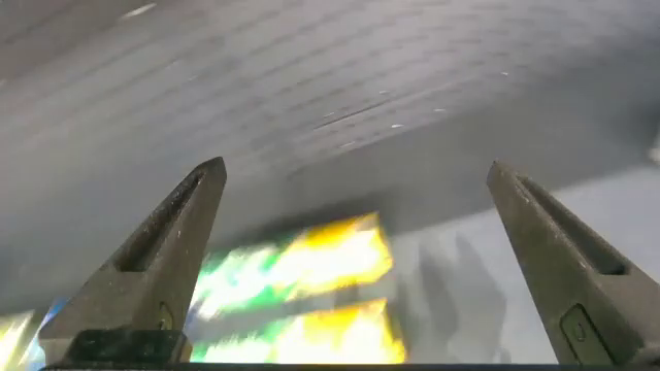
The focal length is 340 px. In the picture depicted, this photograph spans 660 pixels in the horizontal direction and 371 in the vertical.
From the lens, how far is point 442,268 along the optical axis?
296mm

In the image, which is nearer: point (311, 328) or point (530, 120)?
point (311, 328)

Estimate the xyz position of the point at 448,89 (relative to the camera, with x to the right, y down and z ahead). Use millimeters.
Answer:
(127, -108, 361)

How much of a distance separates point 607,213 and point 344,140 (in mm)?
282

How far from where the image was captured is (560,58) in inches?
13.98

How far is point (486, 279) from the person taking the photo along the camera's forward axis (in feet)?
0.919

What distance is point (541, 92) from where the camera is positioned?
0.356 metres

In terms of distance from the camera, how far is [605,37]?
1.155ft

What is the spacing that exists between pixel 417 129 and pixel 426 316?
204mm

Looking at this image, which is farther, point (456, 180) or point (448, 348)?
point (456, 180)

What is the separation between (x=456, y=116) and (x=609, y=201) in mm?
159

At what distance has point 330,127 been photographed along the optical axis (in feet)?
1.420

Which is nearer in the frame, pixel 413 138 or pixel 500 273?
pixel 500 273

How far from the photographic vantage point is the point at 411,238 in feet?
1.049

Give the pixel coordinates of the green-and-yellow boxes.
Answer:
(299, 257)

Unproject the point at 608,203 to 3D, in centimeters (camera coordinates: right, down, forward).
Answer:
(23.5, 1.1, 28.0)

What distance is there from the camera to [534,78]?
0.362 m

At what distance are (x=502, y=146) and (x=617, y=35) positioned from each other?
6.96 inches
